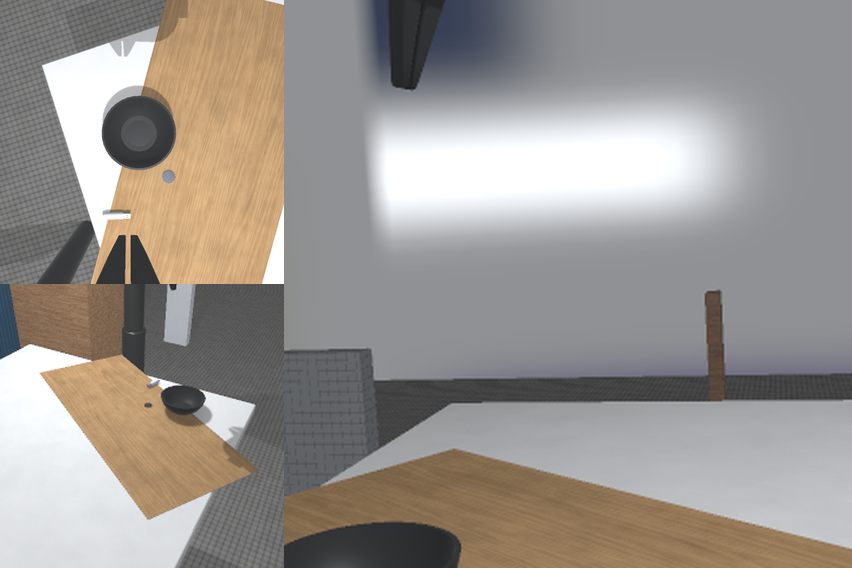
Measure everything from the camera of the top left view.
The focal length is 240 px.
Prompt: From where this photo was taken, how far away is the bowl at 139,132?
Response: ~0.407 m

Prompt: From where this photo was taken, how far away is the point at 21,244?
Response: ~1.160 m

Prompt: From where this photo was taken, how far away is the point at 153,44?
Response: ~0.409 m

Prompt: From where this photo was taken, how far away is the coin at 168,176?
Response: ~0.410 m

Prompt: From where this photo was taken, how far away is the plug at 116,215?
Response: ~0.400 m

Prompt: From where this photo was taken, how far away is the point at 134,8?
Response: ~1.145 m

